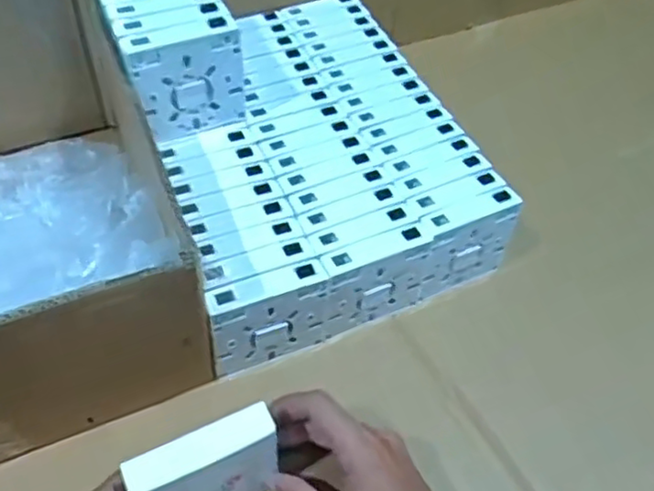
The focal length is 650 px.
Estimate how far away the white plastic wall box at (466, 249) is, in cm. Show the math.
Edge pixels: (422, 284), (521, 209)
Actual size ≈ 10.1 cm
Apparent size = sqrt((521 - 422)^2 + (284 - 209)^2) = 124 px
Distance = focal length * actual size / apparent size = 650 * 10.1 / 124 = 52.9 cm
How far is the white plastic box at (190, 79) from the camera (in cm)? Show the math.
Edge pixels: (124, 62), (239, 36)
Actual size ≈ 9.2 cm
Apparent size = sqrt((239 - 124)^2 + (62 - 36)^2) = 118 px
Distance = focal length * actual size / apparent size = 650 * 9.2 / 118 = 50.7 cm
